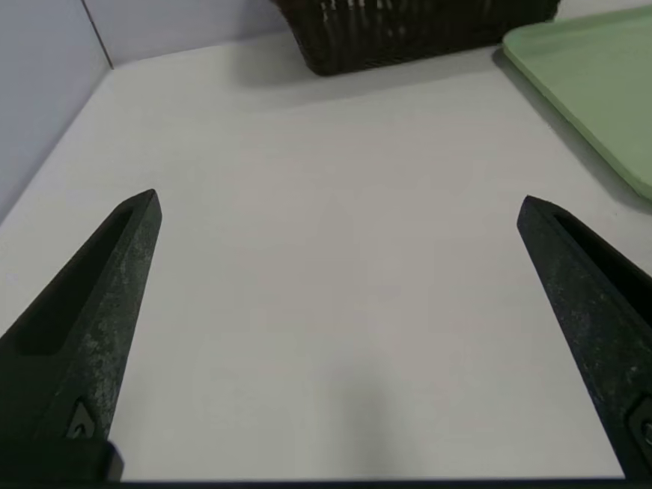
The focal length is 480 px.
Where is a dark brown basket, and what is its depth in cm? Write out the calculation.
Position in the image: (376, 12)
Edge pixels: (282, 12), (555, 12)
Size in pixels = 555 - 282 = 273 px
Real size ≈ 24.5 cm
Depth = focal length * real size / size in pixels = 480 * 24.5 / 273 = 43.1 cm
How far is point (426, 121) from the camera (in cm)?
36.5
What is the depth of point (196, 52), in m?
0.60
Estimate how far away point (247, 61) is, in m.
0.54
